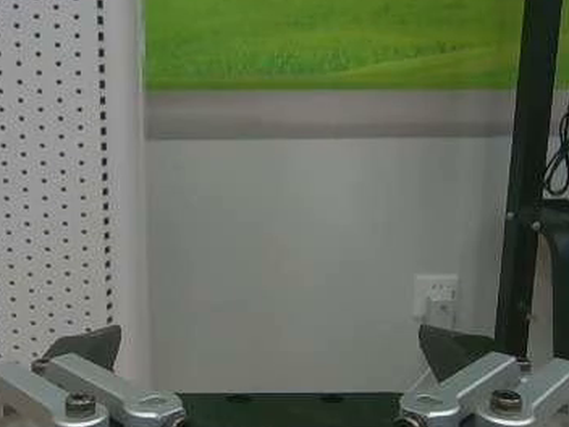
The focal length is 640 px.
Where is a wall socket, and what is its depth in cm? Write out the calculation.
Location: (435, 300)
Edges: (414, 301), (458, 301)
Apparent span = 458 − 414 = 44 px
True span ≈ 8.1 cm
Distance = focal length × true span ÷ apparent span = 640 × 8.1 ÷ 44 = 117.8 cm
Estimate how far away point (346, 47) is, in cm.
109.3
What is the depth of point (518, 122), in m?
1.025
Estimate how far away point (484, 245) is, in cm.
118.5
